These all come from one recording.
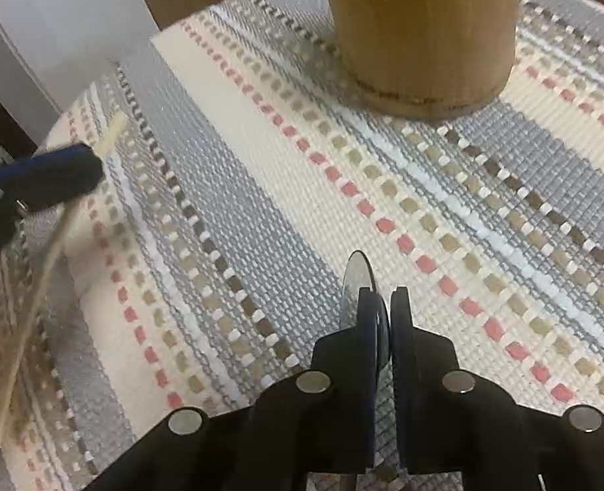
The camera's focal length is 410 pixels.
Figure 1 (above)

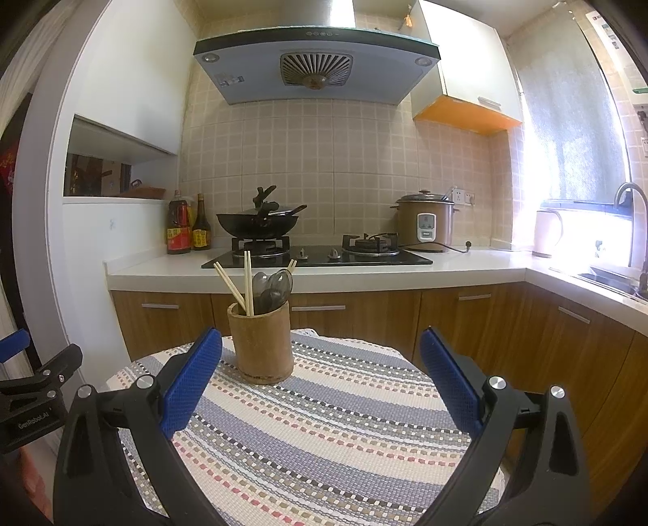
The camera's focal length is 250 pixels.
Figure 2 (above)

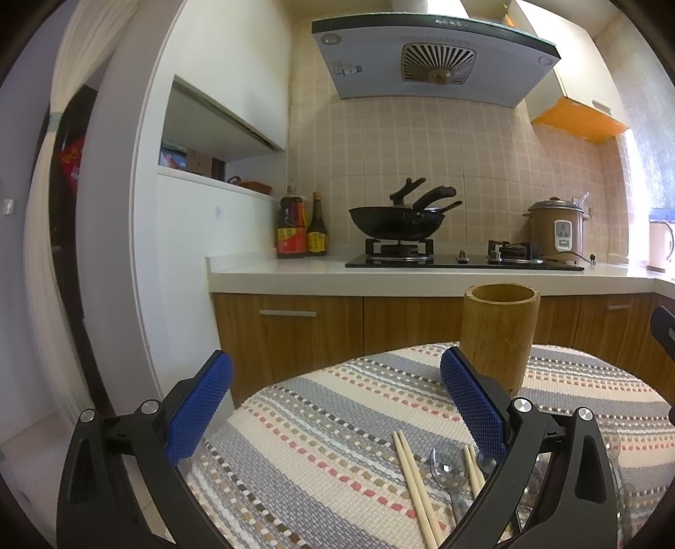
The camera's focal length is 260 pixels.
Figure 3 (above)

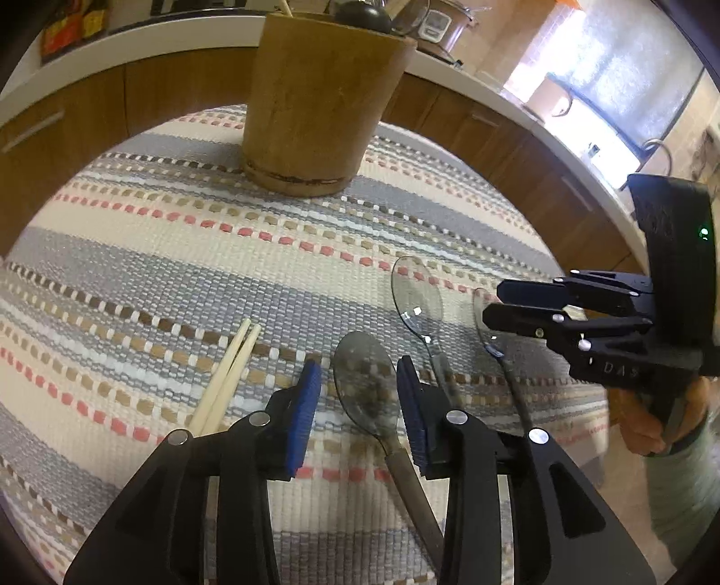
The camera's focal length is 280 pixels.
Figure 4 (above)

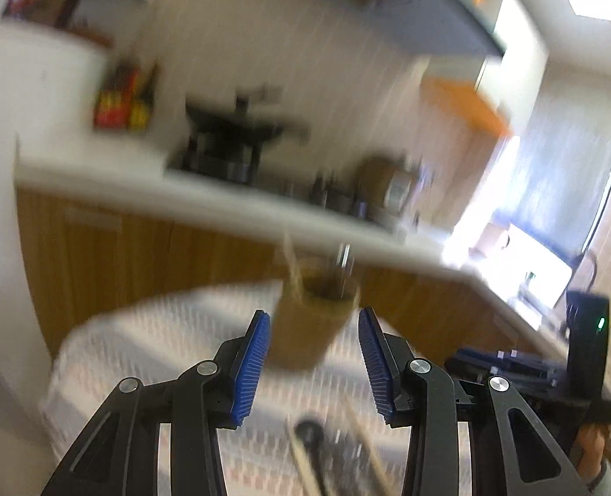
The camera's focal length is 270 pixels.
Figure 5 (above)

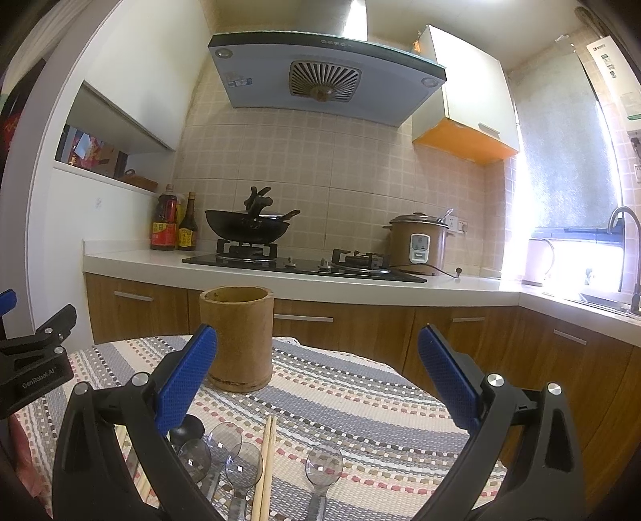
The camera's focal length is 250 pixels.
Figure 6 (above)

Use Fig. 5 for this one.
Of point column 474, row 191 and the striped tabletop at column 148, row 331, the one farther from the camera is point column 474, row 191.
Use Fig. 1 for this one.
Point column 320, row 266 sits 17.9 cm from the camera.
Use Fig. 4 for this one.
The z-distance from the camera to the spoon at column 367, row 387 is 13.7 cm.
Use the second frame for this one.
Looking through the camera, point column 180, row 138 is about 105.5 cm away.
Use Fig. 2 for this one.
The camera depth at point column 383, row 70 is 79.4 cm.
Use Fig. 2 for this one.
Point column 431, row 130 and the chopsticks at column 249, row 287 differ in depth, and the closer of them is the chopsticks at column 249, row 287.
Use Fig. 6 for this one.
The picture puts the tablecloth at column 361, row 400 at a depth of 28.6 cm.
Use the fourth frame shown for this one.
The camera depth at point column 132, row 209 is 13.2 cm.
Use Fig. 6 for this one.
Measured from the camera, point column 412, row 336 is 63.7 cm away.
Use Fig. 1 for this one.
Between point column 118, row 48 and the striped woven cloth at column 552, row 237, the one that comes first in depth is the striped woven cloth at column 552, row 237.
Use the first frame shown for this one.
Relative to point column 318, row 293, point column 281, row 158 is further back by 3.6 cm.
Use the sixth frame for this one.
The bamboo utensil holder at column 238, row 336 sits 26.7 cm from the camera.
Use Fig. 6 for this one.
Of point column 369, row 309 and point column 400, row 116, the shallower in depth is point column 369, row 309.
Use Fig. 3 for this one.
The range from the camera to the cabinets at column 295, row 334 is 61.4 cm.
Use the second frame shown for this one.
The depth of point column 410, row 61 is 68.0 cm.
